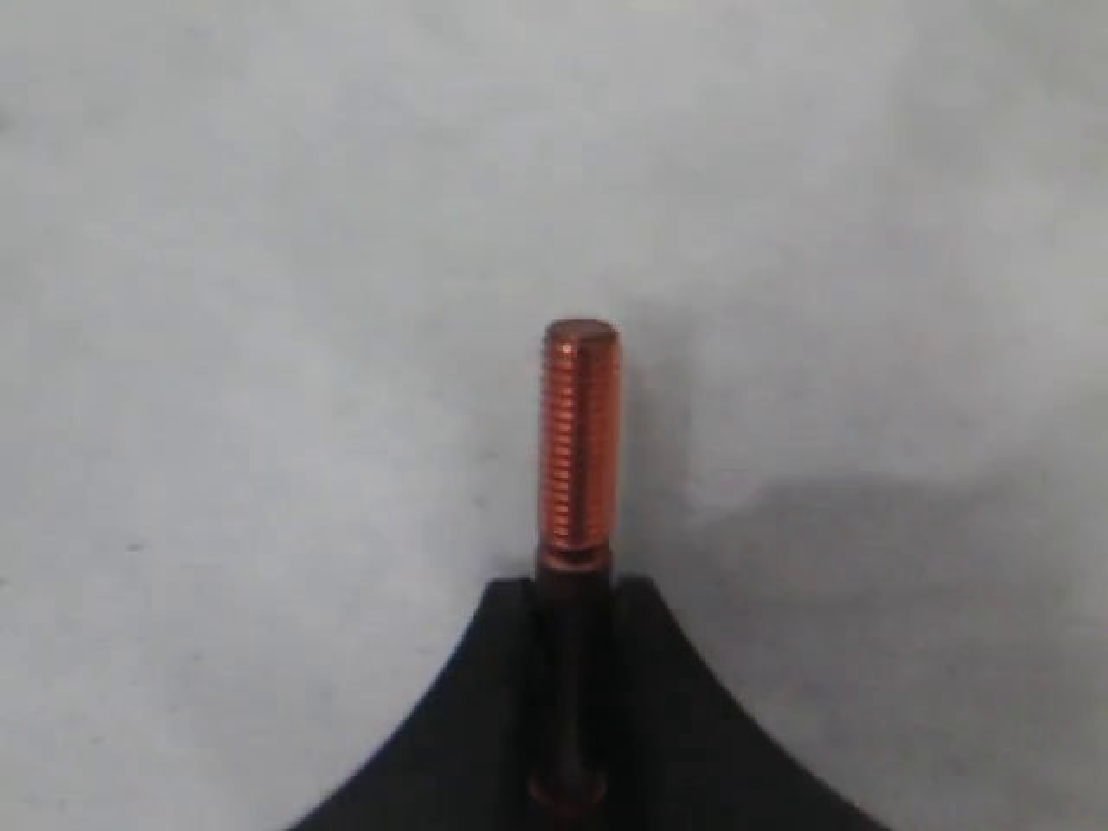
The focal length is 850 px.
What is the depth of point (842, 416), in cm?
11.0
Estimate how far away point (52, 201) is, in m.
0.127
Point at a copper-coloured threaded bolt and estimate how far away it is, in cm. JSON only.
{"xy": [579, 466], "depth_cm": 10.0}
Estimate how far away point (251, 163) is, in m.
0.117
